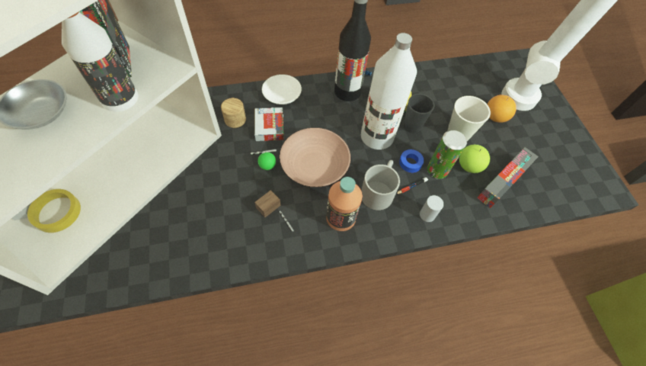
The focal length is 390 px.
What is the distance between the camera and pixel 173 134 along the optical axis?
0.97 metres

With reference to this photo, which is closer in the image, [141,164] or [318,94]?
[141,164]

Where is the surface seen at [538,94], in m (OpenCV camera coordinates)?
(0.598, -0.246, 1.070)

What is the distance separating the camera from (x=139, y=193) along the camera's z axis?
0.89m

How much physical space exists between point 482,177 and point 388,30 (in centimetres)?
175.0

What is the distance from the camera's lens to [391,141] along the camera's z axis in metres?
0.98

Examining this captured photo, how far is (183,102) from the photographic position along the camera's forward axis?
95.2 cm

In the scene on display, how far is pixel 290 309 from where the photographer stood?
61.22 inches

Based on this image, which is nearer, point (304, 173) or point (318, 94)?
point (304, 173)

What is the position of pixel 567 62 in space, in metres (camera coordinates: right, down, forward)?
(1.498, -0.736, 2.364)

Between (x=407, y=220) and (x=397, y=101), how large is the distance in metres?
0.27

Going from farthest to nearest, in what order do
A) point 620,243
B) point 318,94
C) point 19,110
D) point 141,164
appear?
point 620,243, point 318,94, point 141,164, point 19,110

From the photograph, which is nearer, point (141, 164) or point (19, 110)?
point (19, 110)

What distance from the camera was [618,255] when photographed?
1741 millimetres

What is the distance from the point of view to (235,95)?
106.3cm

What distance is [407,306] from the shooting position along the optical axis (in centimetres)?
158.4

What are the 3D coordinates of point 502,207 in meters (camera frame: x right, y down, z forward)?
(0.431, 0.058, 0.926)

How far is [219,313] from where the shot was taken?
5.037 feet

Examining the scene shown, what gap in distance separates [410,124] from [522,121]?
332 millimetres

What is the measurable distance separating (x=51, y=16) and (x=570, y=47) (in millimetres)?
1033

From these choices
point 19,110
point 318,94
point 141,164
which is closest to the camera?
point 19,110

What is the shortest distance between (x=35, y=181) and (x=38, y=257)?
25.6 cm

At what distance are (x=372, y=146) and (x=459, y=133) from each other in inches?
8.59
